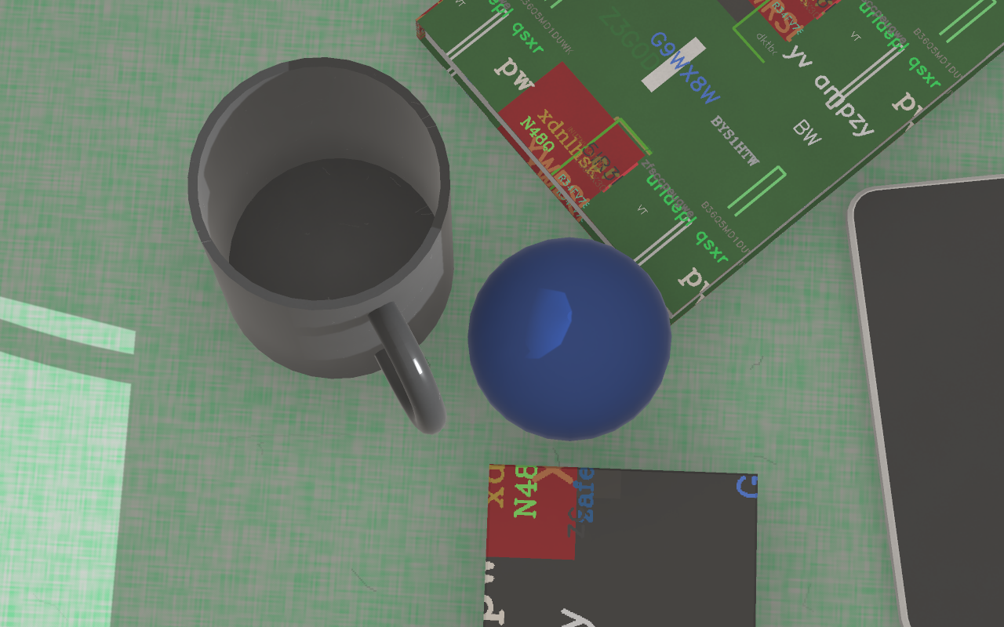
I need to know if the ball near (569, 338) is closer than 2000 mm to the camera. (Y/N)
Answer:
Y
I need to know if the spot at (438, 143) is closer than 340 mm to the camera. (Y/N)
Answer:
N
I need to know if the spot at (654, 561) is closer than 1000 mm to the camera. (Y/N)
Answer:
Y
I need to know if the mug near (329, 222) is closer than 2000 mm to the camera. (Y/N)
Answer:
Y
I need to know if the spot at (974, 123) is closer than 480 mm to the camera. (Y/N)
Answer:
N
